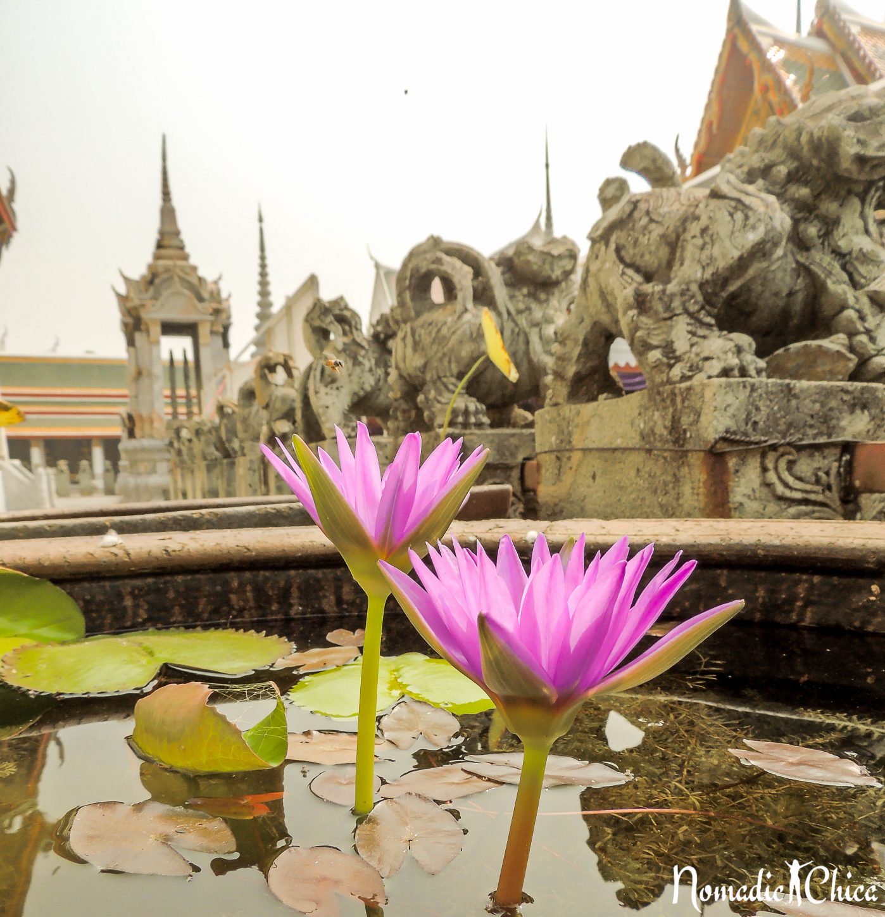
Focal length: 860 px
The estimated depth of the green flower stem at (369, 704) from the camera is 424 mm.
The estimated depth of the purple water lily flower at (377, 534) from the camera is 405 mm.
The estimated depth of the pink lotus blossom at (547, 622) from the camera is 333 mm.
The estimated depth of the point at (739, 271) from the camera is 1973 mm.
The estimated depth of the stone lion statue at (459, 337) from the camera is 3113 mm.
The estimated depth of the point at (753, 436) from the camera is 1730 mm.
